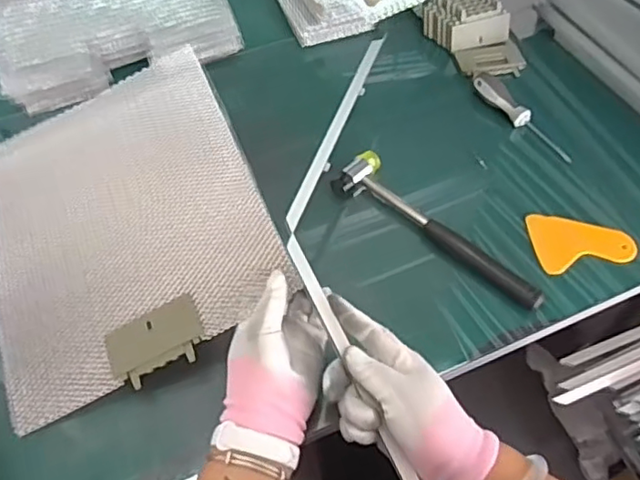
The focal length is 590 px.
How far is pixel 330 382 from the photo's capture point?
18.69 inches

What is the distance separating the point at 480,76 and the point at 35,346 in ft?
1.878

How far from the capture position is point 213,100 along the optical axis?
625mm

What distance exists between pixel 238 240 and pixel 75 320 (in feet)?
0.552

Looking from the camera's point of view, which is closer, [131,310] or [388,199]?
[131,310]

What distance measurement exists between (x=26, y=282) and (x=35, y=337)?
0.063 meters

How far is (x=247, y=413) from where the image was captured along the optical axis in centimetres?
45.7

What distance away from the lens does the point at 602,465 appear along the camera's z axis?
115.4 cm

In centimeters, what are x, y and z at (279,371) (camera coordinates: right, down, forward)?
(-3.2, 10.2, 47.1)

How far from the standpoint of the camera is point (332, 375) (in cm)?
48.2

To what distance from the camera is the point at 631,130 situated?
2.362 feet

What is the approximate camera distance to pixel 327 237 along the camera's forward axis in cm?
71.2

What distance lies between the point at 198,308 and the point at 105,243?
0.134 meters

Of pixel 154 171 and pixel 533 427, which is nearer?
pixel 154 171

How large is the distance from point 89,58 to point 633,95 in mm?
645

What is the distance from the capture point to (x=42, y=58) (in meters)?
0.675

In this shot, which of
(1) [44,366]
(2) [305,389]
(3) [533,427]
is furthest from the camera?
(3) [533,427]

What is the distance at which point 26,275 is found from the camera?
586mm

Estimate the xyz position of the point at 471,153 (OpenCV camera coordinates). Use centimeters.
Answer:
(25.1, -14.6, 97.7)

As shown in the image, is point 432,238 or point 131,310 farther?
point 432,238

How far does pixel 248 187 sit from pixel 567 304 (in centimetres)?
64.6

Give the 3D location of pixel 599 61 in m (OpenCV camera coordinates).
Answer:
(0.346, -0.222, 0.719)

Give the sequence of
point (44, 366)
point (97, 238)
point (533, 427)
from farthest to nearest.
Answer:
point (533, 427), point (97, 238), point (44, 366)
